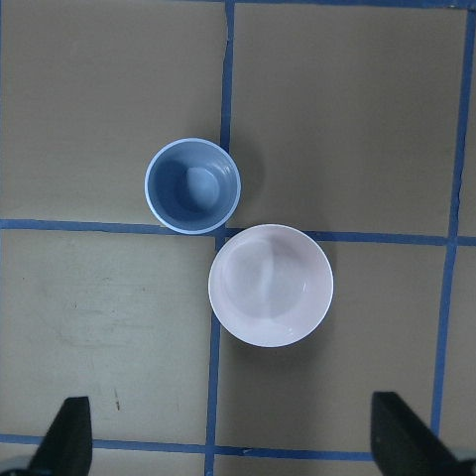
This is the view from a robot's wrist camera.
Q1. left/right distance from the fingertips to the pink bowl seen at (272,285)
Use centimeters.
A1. 7 cm to the right

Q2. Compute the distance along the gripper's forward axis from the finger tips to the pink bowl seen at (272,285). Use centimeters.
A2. 32 cm

